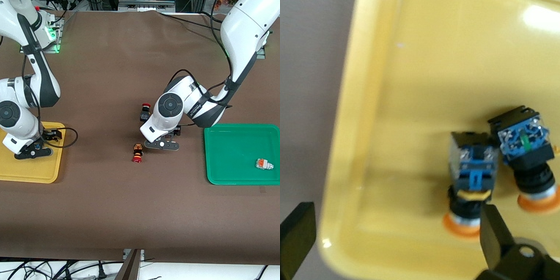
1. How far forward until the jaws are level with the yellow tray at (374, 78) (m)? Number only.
0.054
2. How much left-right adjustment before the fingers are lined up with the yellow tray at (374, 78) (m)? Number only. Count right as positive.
-0.022
